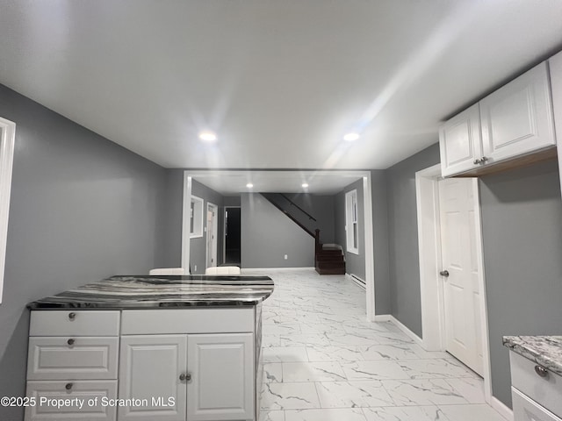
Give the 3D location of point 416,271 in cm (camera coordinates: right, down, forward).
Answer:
(173, 78, 295)

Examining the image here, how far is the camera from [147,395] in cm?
160

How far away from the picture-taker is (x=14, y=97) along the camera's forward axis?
1529 mm

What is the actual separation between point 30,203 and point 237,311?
5.40 feet

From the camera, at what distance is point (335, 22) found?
1.03 m

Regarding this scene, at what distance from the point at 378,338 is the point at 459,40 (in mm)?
3178

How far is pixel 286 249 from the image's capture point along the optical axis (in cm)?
734

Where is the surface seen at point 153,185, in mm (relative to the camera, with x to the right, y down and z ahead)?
(-1809, -354, 3277)

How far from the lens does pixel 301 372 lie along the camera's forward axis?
2.34m

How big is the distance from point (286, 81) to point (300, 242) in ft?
20.5

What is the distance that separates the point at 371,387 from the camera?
2129mm

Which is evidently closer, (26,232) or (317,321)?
(26,232)

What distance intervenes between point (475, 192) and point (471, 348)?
1.66 m

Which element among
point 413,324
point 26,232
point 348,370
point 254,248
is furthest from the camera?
point 254,248

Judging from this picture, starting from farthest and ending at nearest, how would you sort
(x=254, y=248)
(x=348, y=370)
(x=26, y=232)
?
(x=254, y=248) → (x=348, y=370) → (x=26, y=232)

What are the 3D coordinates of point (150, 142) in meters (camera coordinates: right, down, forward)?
(-1.42, -0.74, 2.53)

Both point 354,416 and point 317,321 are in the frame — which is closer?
point 354,416

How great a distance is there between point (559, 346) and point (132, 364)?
2463mm

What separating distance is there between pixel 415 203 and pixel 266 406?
2706 mm

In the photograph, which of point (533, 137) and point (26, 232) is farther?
point (26, 232)

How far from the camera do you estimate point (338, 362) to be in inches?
98.2

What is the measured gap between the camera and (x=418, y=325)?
2.90 meters

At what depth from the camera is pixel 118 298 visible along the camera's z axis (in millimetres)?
1712
